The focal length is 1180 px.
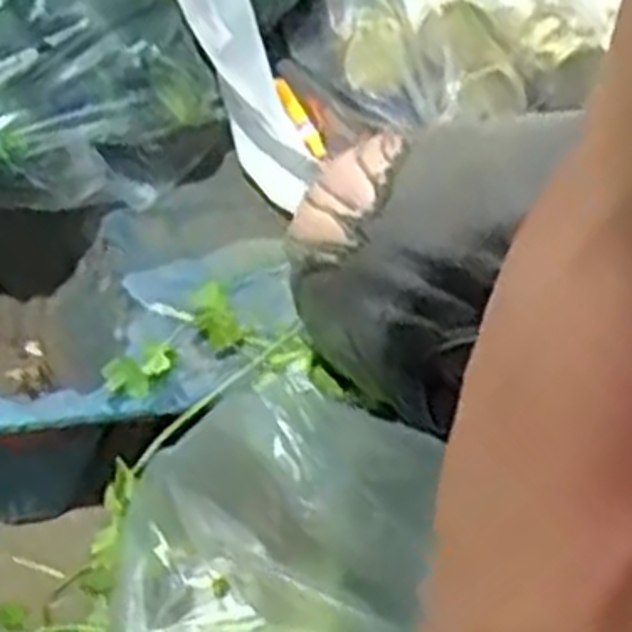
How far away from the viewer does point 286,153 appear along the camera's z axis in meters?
0.775

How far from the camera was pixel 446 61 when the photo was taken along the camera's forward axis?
771mm

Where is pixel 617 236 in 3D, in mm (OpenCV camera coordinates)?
(75, -20, 303)

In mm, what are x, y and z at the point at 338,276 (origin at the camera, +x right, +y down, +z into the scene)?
(10, -18, 549)

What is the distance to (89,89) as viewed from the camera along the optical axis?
66.6 cm

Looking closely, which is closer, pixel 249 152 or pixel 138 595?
pixel 138 595

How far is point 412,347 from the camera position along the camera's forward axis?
0.516 meters

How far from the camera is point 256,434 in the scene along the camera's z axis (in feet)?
1.632

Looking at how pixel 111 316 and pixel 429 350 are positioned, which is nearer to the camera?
pixel 429 350

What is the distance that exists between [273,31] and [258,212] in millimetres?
163

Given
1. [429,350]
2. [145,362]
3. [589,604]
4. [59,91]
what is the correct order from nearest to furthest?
[589,604] → [429,350] → [145,362] → [59,91]

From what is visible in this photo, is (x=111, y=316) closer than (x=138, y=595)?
No

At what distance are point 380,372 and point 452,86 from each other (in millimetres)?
312

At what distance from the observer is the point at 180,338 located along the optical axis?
2.083 feet

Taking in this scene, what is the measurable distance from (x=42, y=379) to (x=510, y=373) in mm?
532

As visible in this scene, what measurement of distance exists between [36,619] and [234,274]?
0.742 feet

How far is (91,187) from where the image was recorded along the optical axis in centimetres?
68.6

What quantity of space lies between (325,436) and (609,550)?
0.191 meters

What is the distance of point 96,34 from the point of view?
66.4 cm

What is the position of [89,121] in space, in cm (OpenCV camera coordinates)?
(-12.7, -10.9, 66.3)

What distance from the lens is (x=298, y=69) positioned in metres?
0.863

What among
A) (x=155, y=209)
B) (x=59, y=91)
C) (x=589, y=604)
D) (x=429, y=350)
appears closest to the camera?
(x=589, y=604)

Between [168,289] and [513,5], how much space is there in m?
0.321
